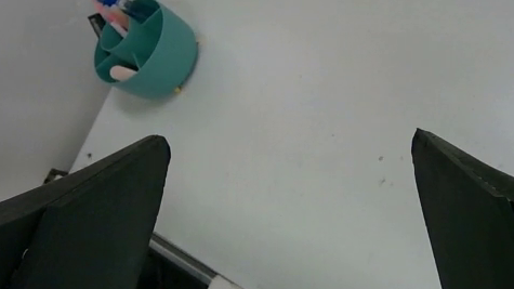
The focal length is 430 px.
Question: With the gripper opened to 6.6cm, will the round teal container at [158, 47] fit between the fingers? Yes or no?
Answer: no

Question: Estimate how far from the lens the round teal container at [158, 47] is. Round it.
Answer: Its depth is about 0.61m.

